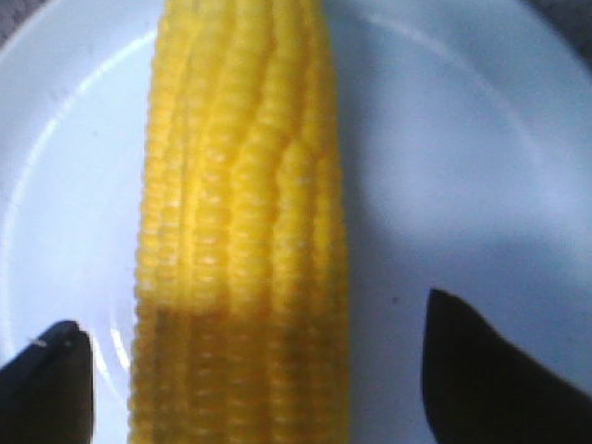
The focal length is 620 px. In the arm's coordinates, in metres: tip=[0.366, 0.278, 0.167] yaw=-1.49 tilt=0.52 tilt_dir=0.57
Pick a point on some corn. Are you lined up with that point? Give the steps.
Corn: at (241, 369)
Spot straight below the gripper: (265, 362)
Error right in the picture ≈ -0.004 m
Error up in the picture ≈ -0.002 m
Picture right, in the arm's axes = (cos(yaw), sin(yaw)) = (cos(-1.49), sin(-1.49)) = (0.081, -0.997)
Picture up, in the arm's axes = (-sin(yaw), cos(yaw)) = (0.997, 0.081)
Move = error right × picture right + error up × picture up = -0.004 × (0.081, -0.997) + (-0.002) × (0.997, 0.081) = (-0.002, 0.004) m
Target = tip + move = (0.366, 0.278) + (-0.002, 0.004) = (0.364, 0.282) m
Length of the move = √((-0.002)² + 0.004²) = 0.004 m
Lined up (within 0.02 m)? 0.004 < 0.02, so yes
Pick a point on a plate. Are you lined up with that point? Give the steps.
Plate: at (497, 193)
Spot straight below the gripper: (265, 362)
Error right in the picture ≈ 0.047 m
Error up in the picture ≈ 0.032 m
Picture right, in the arm's axes = (cos(yaw), sin(yaw)) = (cos(-1.49), sin(-1.49)) = (0.081, -0.997)
Picture up, in the arm's axes = (-sin(yaw), cos(yaw)) = (0.997, 0.081)
Move = error right × picture right + error up × picture up = 0.047 × (0.081, -0.997) + 0.032 × (0.997, 0.081) = (0.036, -0.044) m
Target = tip + move = (0.366, 0.278) + (0.036, -0.044) = (0.402, 0.234) m
Length of the move = √(0.036² + (-0.044)²) = 0.057 m
Lined up (within 0.02 m)? 0.057 ≥ 0.02, so no
